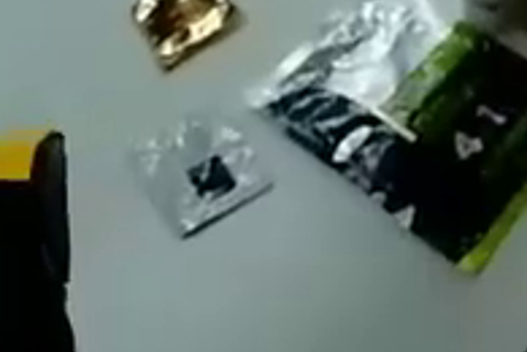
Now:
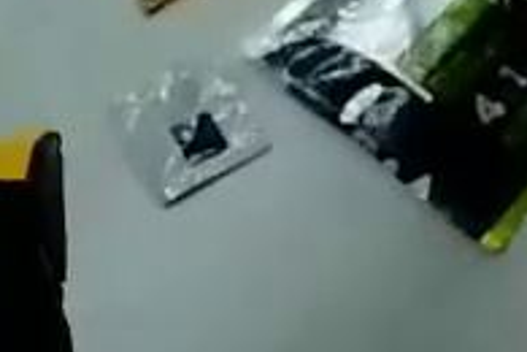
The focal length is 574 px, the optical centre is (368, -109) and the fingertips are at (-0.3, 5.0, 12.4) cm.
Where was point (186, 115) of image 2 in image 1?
[200, 158]
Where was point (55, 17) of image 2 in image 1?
[80, 76]
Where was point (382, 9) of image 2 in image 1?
[370, 59]
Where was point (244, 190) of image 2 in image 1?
[251, 224]
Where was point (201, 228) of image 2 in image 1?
[213, 258]
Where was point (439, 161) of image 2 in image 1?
[421, 193]
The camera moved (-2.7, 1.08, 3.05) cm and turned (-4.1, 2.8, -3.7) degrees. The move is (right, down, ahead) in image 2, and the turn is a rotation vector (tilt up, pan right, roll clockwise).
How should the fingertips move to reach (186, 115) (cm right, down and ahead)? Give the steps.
Match in image 1: (200, 158)
Lens distortion: too large to triangulate
Depth by eye ≈ 25.2 cm
Right of the camera ≈ -8.8 cm
Down from the camera ≈ 10.8 cm
From the fingertips = (right, down, depth) − fingertips = (-8.8, 10.8, 25.2) − (-0.3, 5.0, 12.4) = (-8.5, 5.8, 12.8) cm
Would closing now pinch that exact spot? no
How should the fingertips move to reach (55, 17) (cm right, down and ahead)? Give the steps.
Match in image 1: (80, 76)
Lens distortion: too large to triangulate
Depth by eye ≈ 29.1 cm
Right of the camera ≈ -18.2 cm
Down from the camera ≈ 7.3 cm
From the fingertips = (right, down, depth) − fingertips = (-18.2, 7.3, 29.1) − (-0.3, 5.0, 12.4) = (-17.9, 2.3, 16.7) cm
Would closing now pinch that exact spot? no
